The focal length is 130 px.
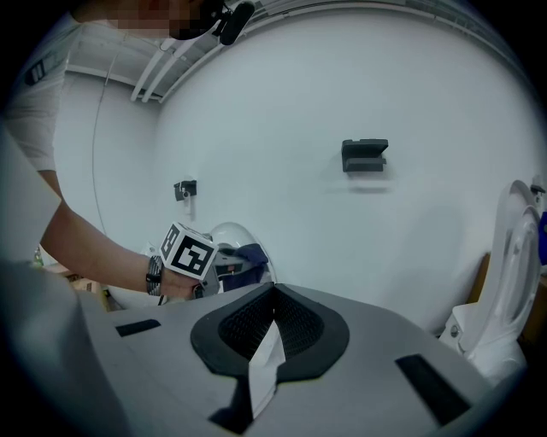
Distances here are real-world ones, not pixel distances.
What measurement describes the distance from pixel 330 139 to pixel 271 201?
386 mm

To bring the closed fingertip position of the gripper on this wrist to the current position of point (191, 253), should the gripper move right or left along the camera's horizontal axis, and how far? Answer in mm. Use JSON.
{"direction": "left", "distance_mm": 119}

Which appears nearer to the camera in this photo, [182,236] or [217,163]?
[182,236]

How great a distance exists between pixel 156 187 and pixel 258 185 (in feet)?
4.69

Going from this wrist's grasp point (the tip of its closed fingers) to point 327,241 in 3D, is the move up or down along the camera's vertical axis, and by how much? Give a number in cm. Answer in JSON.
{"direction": "down", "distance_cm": 4.3}

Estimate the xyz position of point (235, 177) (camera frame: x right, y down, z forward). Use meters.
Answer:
(-0.226, -0.235, 0.690)

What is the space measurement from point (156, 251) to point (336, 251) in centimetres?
137.4

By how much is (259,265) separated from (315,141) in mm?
546

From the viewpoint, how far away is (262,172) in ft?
2.04

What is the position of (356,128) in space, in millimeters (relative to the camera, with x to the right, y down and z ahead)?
(345, -389, 429)

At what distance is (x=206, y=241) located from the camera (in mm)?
185

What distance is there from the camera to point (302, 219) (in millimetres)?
565

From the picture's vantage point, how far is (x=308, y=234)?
561 millimetres

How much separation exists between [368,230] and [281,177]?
444 millimetres

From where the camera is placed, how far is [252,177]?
25.43 inches

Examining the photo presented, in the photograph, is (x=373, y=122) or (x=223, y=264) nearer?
(x=223, y=264)

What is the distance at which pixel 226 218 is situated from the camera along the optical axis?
2.439 feet

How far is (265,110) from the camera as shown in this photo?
0.58 metres

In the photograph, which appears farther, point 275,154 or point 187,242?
point 275,154

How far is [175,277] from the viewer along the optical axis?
0.17 m

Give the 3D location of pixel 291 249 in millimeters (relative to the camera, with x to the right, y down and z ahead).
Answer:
(73, 143, 601)

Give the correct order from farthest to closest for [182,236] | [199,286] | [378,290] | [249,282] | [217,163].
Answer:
[217,163]
[378,290]
[249,282]
[199,286]
[182,236]

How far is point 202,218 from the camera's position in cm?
84.3

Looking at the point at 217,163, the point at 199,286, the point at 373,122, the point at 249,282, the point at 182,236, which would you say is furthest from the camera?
the point at 217,163

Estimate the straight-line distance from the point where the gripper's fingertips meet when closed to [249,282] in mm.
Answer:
201

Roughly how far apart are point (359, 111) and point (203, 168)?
37.61 inches

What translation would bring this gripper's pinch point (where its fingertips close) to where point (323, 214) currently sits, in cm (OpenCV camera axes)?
(20.9, -7.4, 42.2)
